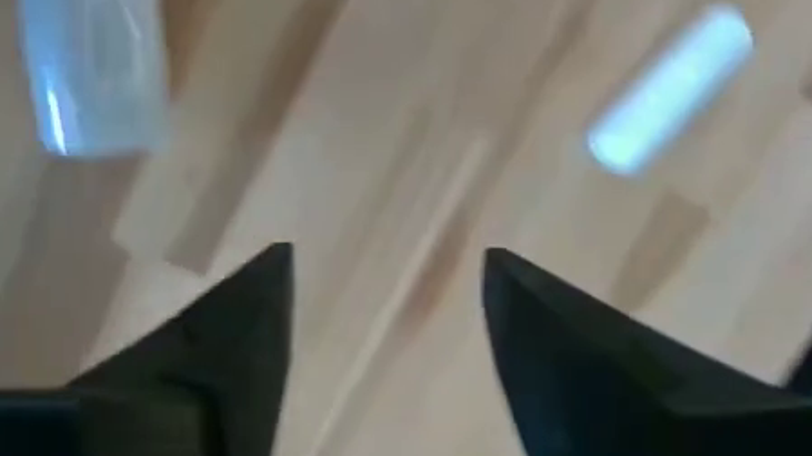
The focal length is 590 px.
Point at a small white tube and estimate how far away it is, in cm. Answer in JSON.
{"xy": [673, 89], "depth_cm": 25.8}
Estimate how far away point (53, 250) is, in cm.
24.8
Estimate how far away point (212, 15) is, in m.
0.237
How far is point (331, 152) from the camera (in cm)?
25.9
